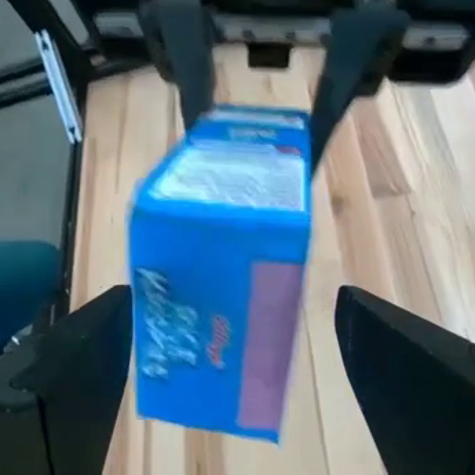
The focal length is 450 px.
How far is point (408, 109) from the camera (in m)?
0.51
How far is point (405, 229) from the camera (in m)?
0.46
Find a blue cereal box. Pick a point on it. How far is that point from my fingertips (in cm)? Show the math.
Where the fingertips would meet: pixel (237, 306), depth ≈ 10.9 cm
Blue cereal box: pixel (222, 215), depth ≈ 9.9 cm
Ahead = object depth - fingertip depth = 9.9 - 10.9 = -1.0 cm
Right of the fingertips ≈ -0.4 cm
Down from the fingertips ≈ -2.2 cm
Total distance = sqrt(ahead^2 + right^2 + down^2) = sqrt((-1.0)^2 + (-0.4)^2 + (-2.2)^2) = 2.4 cm
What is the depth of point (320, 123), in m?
0.18
